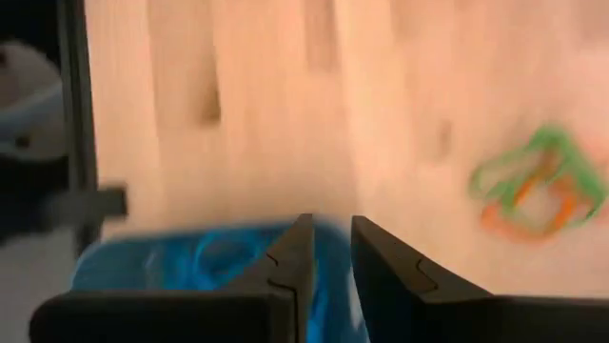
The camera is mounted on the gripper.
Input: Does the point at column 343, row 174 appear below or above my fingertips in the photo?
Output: Above
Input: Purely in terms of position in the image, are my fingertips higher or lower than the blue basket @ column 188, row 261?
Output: Higher
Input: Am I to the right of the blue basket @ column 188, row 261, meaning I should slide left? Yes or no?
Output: Yes
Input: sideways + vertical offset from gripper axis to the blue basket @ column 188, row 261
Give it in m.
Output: left 0.09, down 0.07
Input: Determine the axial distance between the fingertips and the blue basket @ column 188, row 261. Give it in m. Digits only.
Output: 0.08
